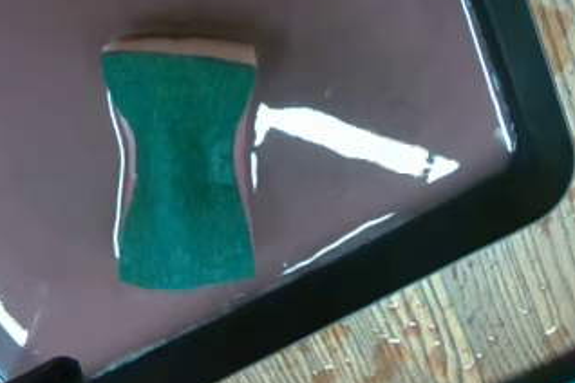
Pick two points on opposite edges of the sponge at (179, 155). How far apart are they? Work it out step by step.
Real span ≈ 9.3 cm
Endpoints: (179, 40), (179, 288)
Span in the image = 288 - 40 = 248 px
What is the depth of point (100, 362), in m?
0.258
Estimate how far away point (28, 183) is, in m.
0.228
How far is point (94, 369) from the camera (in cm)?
25.9
